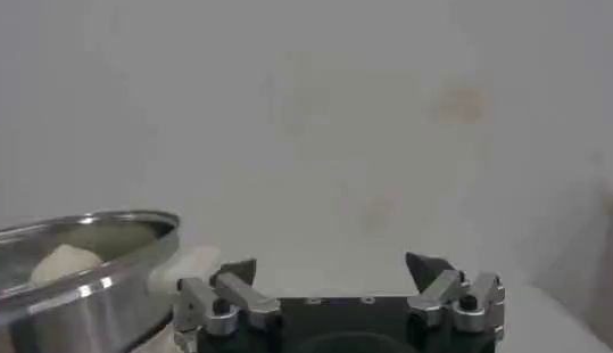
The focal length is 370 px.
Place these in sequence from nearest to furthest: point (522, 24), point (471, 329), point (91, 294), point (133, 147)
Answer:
point (471, 329) → point (91, 294) → point (522, 24) → point (133, 147)

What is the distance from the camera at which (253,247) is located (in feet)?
2.31

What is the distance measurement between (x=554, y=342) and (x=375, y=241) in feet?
0.99

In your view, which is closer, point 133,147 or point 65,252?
point 65,252

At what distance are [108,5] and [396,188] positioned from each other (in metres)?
0.60

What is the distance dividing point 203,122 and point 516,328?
60.1cm

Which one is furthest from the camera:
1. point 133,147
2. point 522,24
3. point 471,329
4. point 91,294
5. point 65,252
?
point 133,147

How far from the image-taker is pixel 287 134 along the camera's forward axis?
666 mm

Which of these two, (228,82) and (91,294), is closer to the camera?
(91,294)

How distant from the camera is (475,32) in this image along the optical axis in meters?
0.62

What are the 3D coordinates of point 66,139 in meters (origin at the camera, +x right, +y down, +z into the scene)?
(-0.446, -0.069, 0.692)

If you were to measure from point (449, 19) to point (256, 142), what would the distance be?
393mm

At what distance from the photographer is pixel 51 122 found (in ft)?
2.26

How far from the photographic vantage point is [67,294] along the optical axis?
0.853 feet

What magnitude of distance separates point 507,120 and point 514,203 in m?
0.15

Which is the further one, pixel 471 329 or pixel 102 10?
pixel 102 10

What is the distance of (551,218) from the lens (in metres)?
0.64

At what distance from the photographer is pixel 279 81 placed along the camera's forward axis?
65.4 cm

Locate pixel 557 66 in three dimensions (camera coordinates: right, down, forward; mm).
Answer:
(425, -185, 610)

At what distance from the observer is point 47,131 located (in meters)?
0.69

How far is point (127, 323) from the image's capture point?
0.29 metres

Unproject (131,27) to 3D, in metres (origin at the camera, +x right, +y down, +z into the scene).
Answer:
(-0.310, -0.263, 0.657)

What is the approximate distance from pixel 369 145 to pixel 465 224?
0.23m
